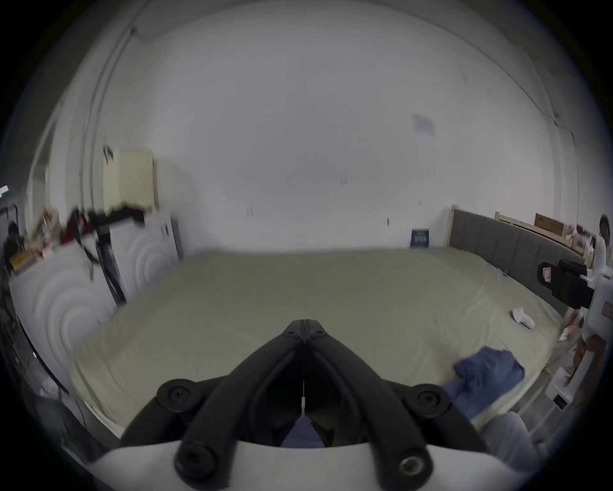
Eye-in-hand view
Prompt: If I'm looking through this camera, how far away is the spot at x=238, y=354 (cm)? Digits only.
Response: 39

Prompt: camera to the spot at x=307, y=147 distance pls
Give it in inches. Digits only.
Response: 42

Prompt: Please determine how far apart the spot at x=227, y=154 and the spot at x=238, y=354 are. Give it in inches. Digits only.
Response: 46

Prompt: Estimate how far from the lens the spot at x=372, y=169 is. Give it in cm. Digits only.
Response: 110

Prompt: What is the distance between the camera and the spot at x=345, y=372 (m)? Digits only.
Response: 0.06

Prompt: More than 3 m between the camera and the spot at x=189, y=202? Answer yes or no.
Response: No.

